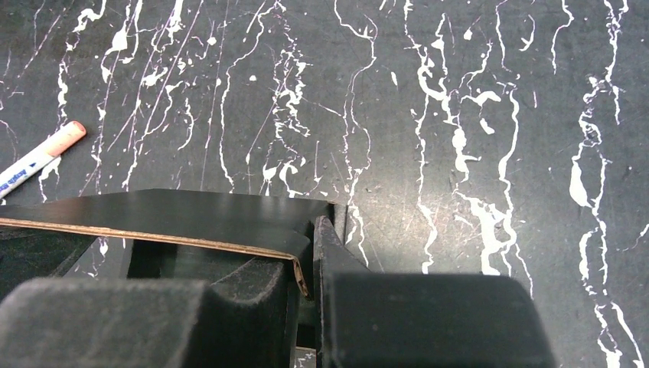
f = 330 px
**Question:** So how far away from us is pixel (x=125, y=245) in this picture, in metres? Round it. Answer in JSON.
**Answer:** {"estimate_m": 0.23}

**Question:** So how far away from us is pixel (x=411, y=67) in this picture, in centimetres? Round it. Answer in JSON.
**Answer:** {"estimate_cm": 23}

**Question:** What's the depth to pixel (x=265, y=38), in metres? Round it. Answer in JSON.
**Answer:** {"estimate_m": 0.25}

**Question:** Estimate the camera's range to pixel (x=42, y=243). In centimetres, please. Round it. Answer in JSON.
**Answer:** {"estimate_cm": 14}

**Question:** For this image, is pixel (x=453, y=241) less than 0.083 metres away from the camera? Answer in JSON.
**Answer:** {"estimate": false}

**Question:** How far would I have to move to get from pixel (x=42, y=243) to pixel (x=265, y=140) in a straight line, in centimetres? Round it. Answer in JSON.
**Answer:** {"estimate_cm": 14}

